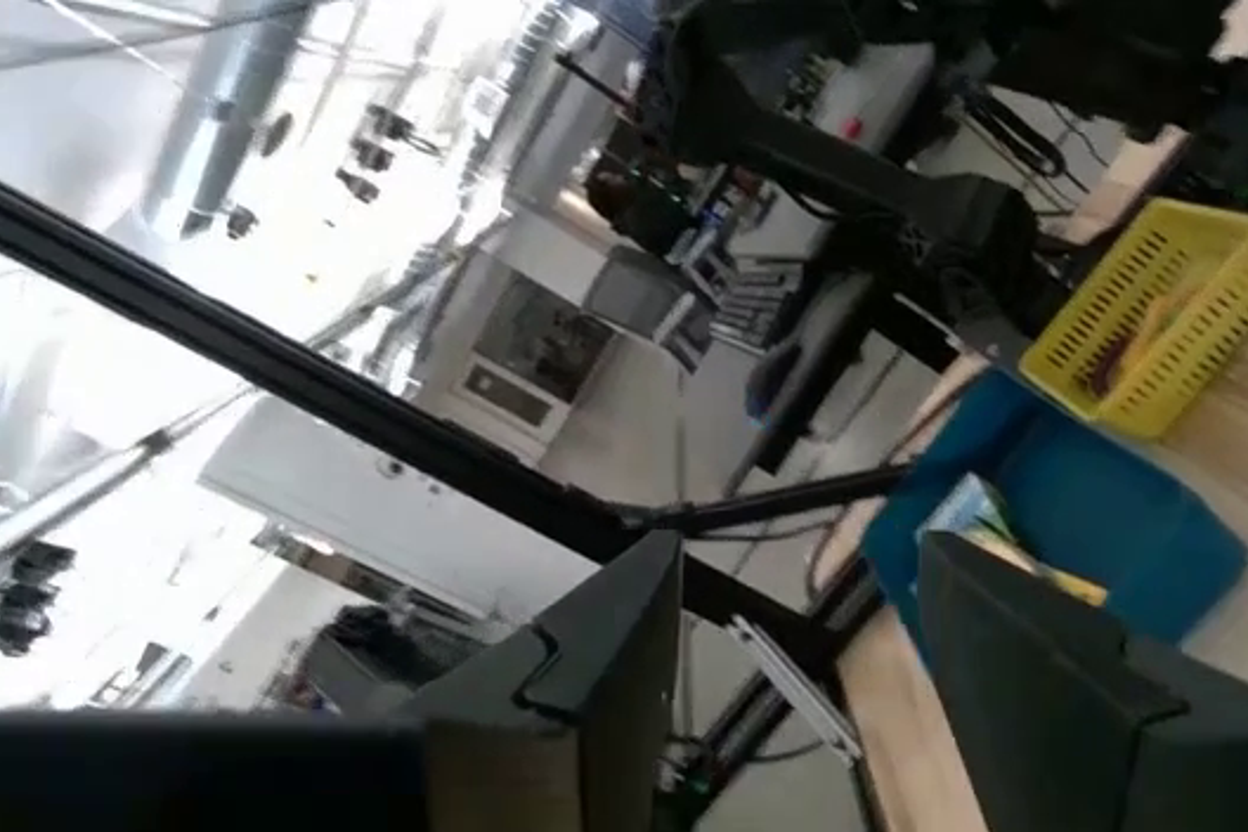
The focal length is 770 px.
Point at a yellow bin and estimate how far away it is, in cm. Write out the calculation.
Location: (1192, 258)
Opposite edges: (1081, 418), (1245, 215)
Apparent span = sqrt((1245 - 1081)^2 + (418 - 215)^2) = 261 px
True span: about 17.6 cm
Depth = focal length * true span / apparent span = 770 * 17.6 / 261 = 51.9 cm
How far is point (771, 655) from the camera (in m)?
0.669
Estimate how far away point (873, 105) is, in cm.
109.0
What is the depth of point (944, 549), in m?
0.096
